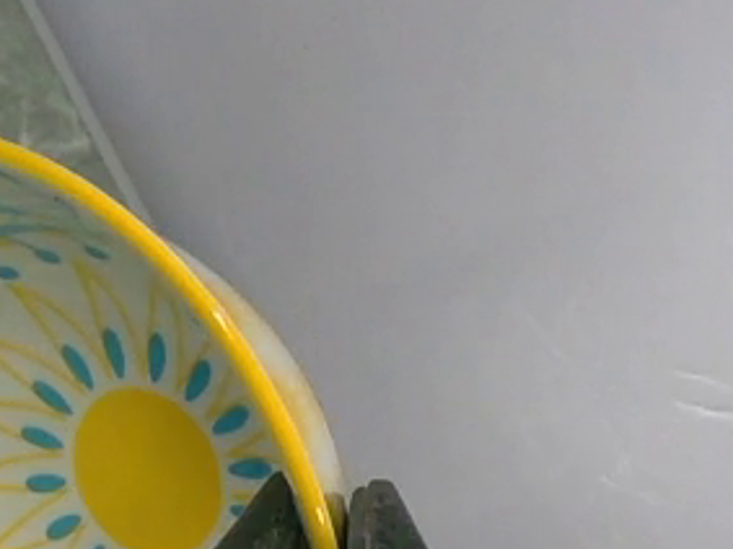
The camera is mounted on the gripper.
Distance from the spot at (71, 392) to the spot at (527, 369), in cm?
approximately 30.6 centimetres
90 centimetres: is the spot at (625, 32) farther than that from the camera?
no
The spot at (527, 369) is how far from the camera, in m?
approximately 0.461 metres
